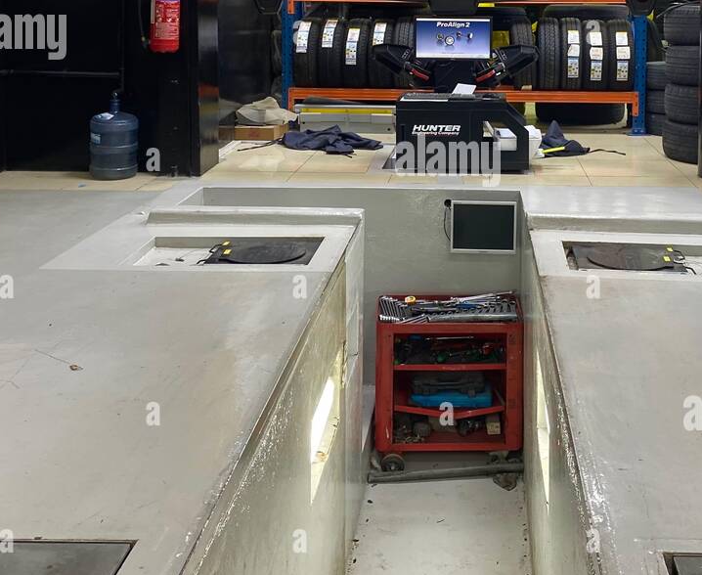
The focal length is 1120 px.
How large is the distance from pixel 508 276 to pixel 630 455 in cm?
379

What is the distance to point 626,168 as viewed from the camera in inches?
291

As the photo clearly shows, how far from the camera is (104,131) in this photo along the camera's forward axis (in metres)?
7.14

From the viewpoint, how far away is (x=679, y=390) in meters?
3.16

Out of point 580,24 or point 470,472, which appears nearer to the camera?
point 470,472

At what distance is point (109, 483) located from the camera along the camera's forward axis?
2642mm

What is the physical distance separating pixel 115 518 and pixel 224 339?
1219mm

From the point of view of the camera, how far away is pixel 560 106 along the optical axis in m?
9.97

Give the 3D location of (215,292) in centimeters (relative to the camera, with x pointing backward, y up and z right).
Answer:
(-420, -2, -49)

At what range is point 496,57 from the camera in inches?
299

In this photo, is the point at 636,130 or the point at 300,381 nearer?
the point at 300,381

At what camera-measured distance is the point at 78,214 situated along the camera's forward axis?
6.00 meters

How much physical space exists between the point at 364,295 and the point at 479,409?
99cm

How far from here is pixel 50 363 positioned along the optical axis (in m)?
3.49

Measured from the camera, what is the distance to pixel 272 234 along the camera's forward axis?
514 centimetres

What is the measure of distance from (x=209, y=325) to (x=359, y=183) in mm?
2959

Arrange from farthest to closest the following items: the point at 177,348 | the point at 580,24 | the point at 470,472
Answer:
the point at 580,24 → the point at 470,472 → the point at 177,348

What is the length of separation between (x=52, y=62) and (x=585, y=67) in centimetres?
391

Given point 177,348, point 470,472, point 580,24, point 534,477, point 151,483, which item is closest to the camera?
point 151,483

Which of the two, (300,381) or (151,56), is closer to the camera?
(300,381)

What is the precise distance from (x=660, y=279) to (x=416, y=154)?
2.82 meters

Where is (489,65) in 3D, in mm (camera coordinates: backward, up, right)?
(-7380, 1484, 921)

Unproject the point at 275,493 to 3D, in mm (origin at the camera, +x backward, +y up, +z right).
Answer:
(-3166, -562, -204)
